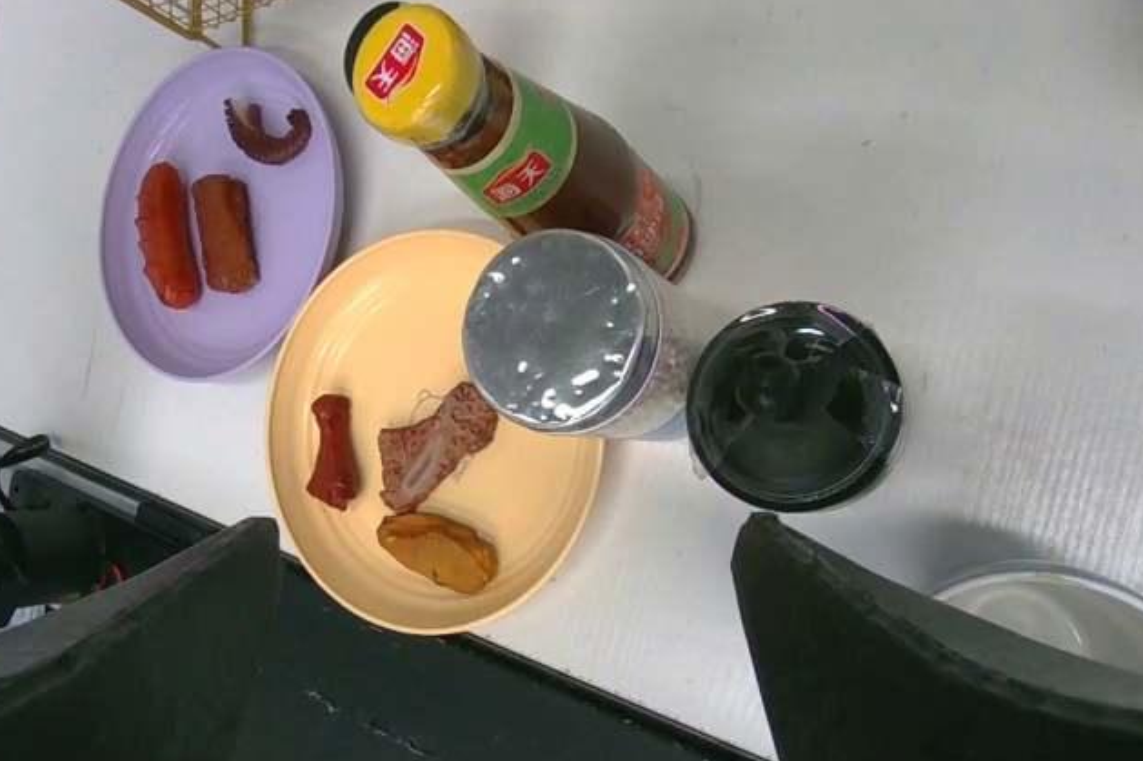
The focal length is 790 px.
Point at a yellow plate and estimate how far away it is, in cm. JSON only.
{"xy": [369, 349], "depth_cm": 42.9}
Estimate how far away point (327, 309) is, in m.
0.424
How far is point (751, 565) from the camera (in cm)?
14.0
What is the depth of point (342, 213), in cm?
42.6
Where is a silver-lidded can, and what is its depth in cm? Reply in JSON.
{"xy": [584, 331], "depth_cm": 21.4}
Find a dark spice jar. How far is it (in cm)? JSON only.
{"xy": [542, 162], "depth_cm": 23.3}
